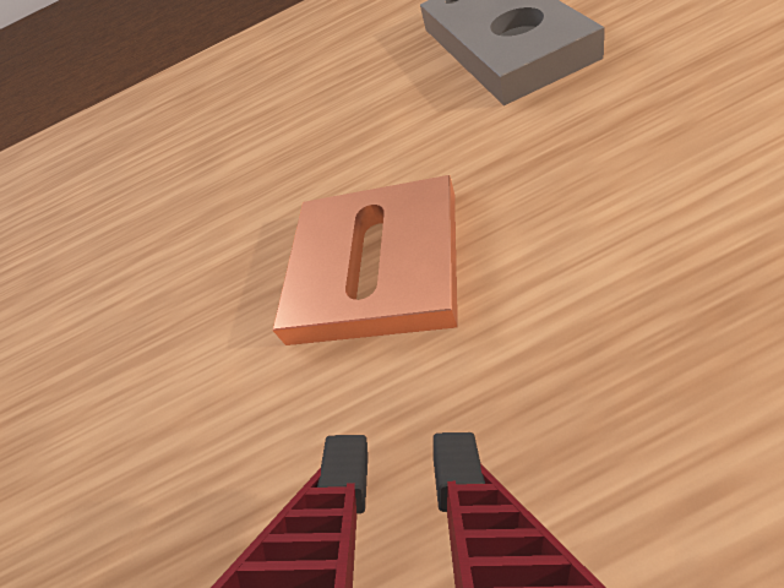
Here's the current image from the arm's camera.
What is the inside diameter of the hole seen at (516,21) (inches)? About 1.1 inches.
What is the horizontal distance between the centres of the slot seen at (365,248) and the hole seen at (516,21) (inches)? About 6.4 inches.
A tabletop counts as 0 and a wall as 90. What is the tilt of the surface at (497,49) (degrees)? About 0 deg.
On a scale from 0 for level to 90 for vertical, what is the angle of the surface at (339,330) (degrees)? About 90 deg.
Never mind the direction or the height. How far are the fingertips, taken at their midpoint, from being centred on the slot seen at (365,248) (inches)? About 3.9 inches.
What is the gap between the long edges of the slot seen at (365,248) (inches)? About 0.5 inches.
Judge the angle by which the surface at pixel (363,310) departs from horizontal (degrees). About 0 deg.
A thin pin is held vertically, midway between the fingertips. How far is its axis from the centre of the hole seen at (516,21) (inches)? About 9.6 inches.
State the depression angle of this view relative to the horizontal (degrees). About 50 deg.
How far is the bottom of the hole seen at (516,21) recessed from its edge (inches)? About 0.4 inches.
